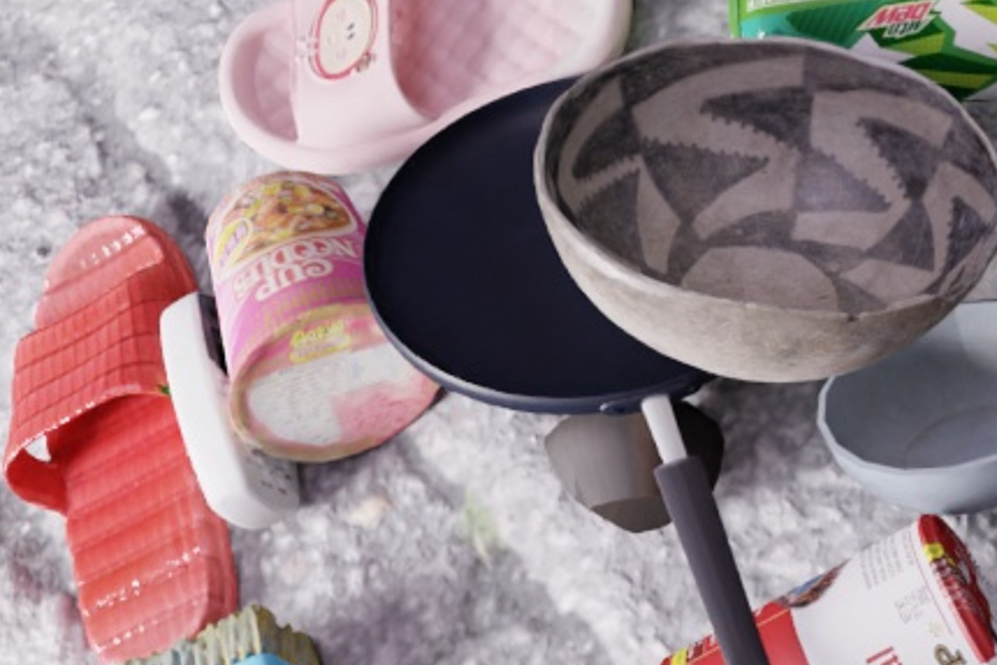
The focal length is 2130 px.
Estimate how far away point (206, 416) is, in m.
0.96
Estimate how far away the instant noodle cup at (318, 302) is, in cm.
96.3
